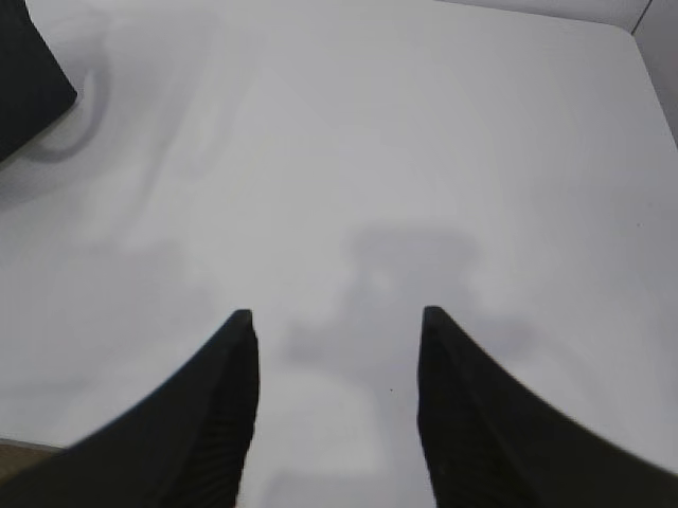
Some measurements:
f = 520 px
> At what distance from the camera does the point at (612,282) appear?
431mm
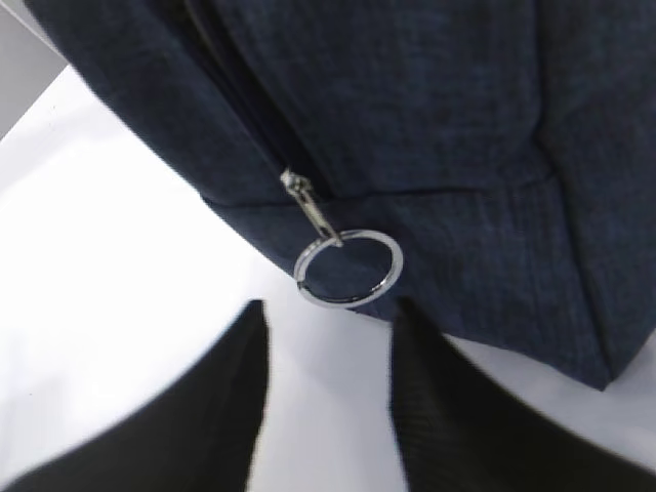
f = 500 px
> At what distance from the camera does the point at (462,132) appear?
94mm
